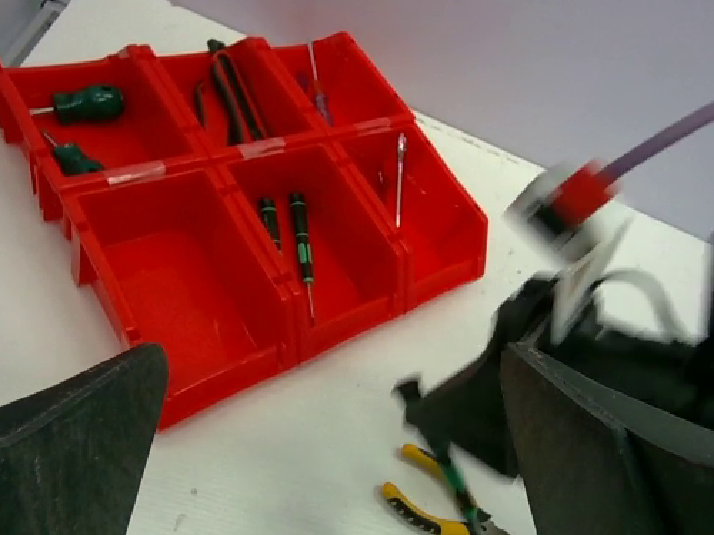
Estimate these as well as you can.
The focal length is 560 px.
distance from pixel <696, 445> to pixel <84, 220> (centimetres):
39.1
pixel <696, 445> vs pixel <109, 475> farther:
pixel <109, 475>
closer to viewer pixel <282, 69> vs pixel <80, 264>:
pixel <80, 264>
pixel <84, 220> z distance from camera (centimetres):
38.4
